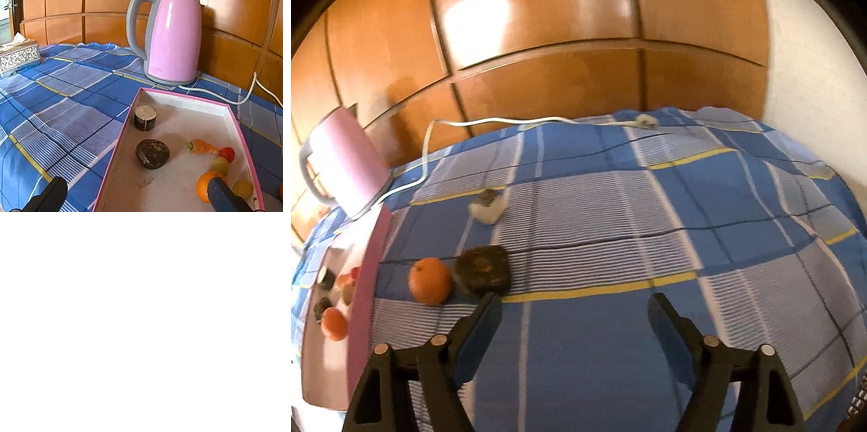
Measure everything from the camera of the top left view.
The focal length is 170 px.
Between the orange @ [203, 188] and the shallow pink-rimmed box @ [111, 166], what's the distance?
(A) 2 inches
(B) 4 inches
(B) 4 inches
